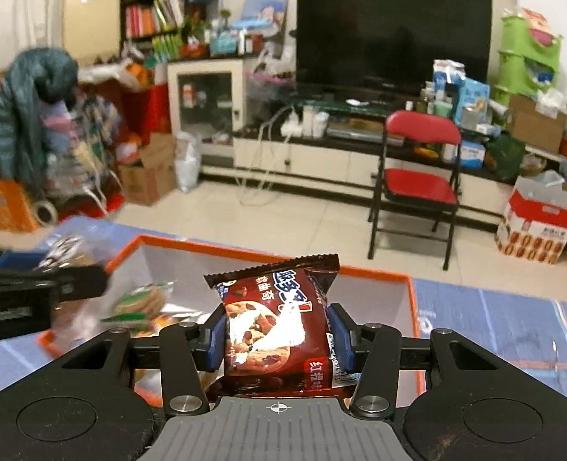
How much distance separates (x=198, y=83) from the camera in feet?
5.278

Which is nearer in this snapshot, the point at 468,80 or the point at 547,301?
the point at 547,301

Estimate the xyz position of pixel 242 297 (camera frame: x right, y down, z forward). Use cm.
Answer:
(-1.7, 2.8, 12.9)

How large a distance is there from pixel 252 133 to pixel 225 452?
157.1cm

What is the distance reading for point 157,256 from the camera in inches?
13.09

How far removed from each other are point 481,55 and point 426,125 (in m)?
0.642

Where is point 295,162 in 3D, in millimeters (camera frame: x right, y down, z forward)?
(58, -319, 1464)

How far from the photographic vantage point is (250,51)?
1.472 meters

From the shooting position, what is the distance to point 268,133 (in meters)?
1.484

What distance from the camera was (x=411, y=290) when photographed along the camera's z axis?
256 millimetres

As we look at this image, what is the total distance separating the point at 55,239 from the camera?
1.625 feet

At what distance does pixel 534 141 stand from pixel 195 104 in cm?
181.4

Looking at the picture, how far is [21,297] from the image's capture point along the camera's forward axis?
0.082 meters

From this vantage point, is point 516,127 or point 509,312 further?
point 516,127

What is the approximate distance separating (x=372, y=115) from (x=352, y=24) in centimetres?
51.7

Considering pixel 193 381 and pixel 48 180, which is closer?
pixel 193 381

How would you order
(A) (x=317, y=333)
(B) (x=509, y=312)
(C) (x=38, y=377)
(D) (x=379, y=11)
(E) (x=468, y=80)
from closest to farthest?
(C) (x=38, y=377) → (A) (x=317, y=333) → (B) (x=509, y=312) → (E) (x=468, y=80) → (D) (x=379, y=11)

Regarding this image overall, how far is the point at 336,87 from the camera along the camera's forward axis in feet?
5.032

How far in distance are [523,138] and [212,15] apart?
76.99 inches

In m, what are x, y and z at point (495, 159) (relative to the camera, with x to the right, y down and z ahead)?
(0.921, -0.315, 1.136)

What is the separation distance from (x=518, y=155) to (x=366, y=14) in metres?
0.983

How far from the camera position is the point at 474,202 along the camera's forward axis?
49.10 inches

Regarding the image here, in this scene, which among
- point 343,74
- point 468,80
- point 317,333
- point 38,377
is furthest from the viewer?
point 343,74
